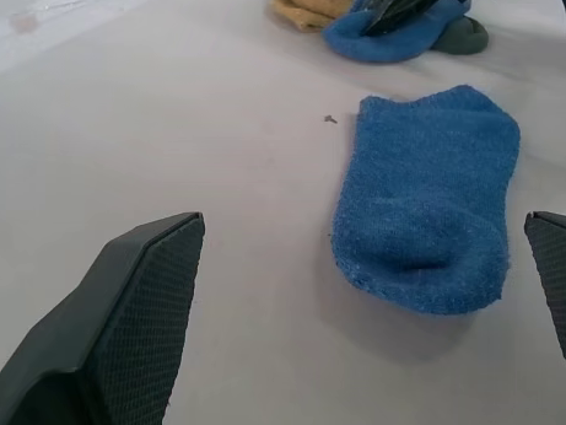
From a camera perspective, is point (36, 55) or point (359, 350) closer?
point (359, 350)

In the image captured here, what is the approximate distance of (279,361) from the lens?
16.9 cm

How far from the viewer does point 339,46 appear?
337mm

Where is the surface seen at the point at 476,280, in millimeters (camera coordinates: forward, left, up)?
(171, -71, -25)

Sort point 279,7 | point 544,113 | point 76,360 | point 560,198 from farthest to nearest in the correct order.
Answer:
point 279,7 → point 544,113 → point 560,198 → point 76,360

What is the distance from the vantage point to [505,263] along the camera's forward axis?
18.1 cm

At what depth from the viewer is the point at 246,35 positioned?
1.156ft

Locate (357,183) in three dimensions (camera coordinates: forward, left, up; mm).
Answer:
(222, -35, 14)

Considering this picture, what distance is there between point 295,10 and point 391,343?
0.29 m

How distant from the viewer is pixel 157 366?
7.8 centimetres

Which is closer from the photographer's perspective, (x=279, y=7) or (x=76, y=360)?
(x=76, y=360)

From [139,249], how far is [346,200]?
14.4cm

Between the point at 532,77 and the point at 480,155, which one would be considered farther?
the point at 532,77

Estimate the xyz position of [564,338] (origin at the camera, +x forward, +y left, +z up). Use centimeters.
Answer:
(8.6, -5.2, -2.3)

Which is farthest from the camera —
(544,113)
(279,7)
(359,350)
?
(279,7)

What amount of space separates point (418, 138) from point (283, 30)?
0.541 ft

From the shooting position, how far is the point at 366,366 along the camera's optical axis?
16.8 centimetres

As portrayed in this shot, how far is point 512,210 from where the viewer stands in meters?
0.23

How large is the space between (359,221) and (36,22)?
0.29 metres

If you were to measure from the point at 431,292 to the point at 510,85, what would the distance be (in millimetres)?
225

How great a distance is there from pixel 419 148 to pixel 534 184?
0.218 feet

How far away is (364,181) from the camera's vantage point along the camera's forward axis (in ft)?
0.73

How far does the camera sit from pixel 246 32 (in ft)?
1.17
